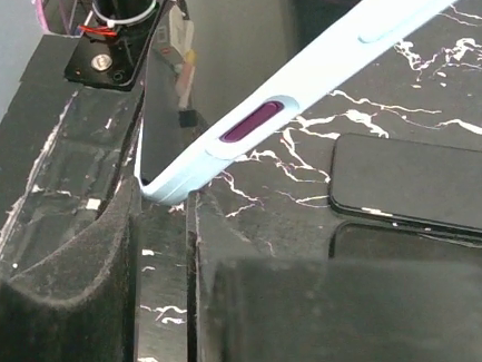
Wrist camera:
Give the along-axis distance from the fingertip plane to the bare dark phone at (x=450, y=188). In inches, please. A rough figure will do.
5 inches

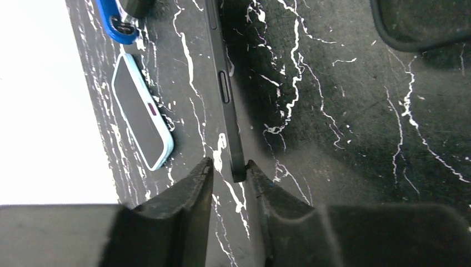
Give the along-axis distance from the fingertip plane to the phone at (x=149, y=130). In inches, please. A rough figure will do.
4 inches

